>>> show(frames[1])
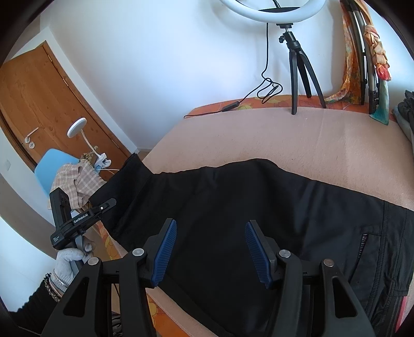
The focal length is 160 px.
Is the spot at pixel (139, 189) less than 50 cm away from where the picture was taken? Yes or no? yes
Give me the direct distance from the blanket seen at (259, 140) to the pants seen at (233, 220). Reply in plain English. Straight line: 18.7 cm.
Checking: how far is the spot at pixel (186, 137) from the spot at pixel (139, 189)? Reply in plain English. Looks like 23.0 cm.
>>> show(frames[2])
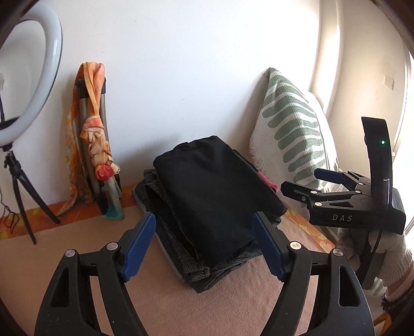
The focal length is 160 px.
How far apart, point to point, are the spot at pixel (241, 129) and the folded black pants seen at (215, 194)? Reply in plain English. Roughly 38.8 cm.
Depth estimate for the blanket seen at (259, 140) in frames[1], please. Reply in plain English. 31.9 cm or so.
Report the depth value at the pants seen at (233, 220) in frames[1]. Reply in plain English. The camera is 22.1 cm from the pants seen at (233, 220) in frames[1].
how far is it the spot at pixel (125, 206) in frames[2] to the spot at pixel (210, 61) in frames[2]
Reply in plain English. Around 43.0 cm, point to point.
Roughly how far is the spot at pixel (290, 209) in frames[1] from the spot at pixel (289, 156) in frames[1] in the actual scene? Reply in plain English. That's roughly 11.7 cm.
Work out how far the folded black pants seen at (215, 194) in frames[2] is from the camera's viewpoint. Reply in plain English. The camera is 26.0 cm from the folded black pants seen at (215, 194) in frames[2].
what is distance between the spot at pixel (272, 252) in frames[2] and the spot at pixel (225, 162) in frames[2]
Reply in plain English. My estimate is 25.7 cm.
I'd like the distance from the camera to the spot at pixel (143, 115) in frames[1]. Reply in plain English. Looks like 96.5 cm.
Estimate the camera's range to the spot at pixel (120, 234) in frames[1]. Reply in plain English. About 31.1 cm from the camera.
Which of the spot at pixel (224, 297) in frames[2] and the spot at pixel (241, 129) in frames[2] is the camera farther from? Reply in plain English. My answer is the spot at pixel (241, 129) in frames[2].
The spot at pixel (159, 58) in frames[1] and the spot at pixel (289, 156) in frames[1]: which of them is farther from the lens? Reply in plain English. Probably the spot at pixel (159, 58) in frames[1].
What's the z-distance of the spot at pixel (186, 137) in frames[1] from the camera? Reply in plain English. It's roughly 49.0 cm from the lens.
